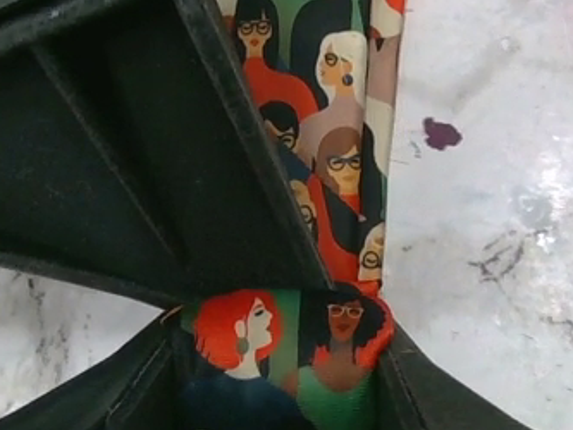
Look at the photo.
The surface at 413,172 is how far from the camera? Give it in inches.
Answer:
That's 6.4 in.
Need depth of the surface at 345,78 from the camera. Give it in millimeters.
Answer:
About 148 mm.
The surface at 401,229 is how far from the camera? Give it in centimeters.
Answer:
I'd estimate 15.8 cm.
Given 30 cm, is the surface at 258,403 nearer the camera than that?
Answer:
yes
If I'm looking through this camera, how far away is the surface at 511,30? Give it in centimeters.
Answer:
Looks like 16.9 cm.
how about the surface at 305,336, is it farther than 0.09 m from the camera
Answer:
yes
